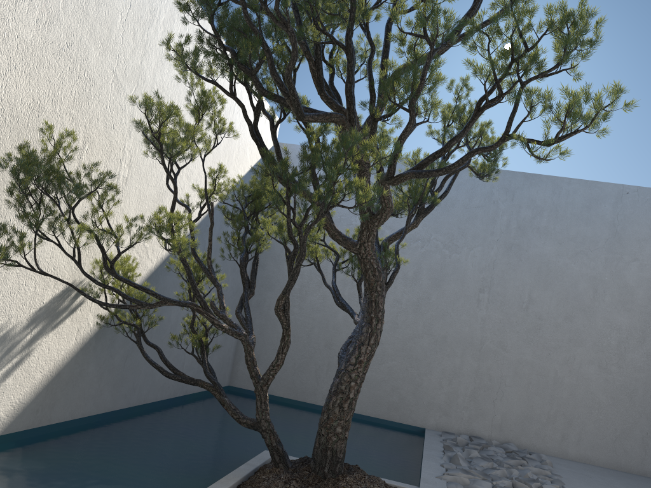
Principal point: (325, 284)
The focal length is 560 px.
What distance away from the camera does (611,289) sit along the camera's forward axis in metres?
5.50

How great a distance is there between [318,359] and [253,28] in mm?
4175

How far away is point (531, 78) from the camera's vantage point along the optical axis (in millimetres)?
2052

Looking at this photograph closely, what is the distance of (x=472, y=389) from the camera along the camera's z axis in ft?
18.6

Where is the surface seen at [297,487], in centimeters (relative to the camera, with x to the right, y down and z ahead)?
(-14, 101, 280)

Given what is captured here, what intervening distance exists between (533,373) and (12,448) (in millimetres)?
4529

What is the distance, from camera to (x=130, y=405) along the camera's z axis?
4145 mm

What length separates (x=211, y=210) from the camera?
124 inches

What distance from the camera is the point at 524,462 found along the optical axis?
4.70 m

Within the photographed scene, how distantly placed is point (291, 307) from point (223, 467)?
117 inches

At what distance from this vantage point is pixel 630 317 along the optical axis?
17.8ft

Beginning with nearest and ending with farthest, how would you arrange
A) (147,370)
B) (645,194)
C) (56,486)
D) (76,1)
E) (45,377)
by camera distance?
(56,486) → (76,1) → (45,377) → (147,370) → (645,194)

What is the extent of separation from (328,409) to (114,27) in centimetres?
248

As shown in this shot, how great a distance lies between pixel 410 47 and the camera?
219 centimetres

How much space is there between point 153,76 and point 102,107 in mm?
599

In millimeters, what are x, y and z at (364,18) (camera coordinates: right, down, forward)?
(167, -1142, 2407)

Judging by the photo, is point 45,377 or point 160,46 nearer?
point 45,377

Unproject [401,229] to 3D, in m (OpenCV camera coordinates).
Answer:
(0.45, -0.33, 3.35)

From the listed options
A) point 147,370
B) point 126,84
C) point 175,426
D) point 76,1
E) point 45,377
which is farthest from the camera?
point 147,370

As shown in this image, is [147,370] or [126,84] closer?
[126,84]

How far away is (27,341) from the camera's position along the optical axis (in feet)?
9.79

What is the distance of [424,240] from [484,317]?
1001mm

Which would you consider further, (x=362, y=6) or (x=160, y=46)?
(x=160, y=46)
